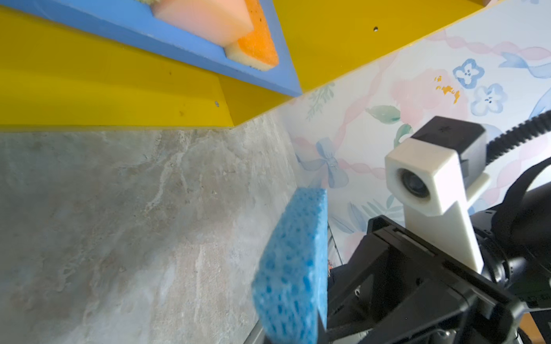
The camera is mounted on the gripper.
Okay, how far behind point <544, 294> does point <36, 59> sit in cm? Roughly is fine.
Answer: 3 cm
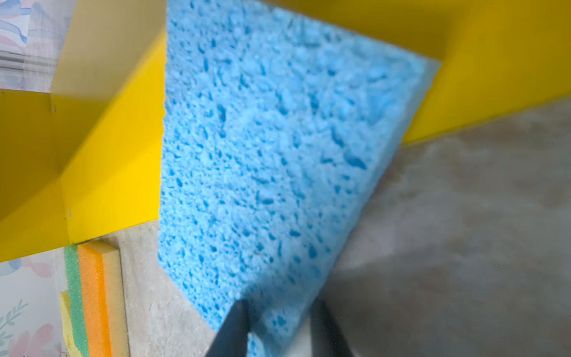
Okay, how far behind point <247, 182> does point <129, 200> sit in cm? Roughly is fine.
Answer: 11 cm
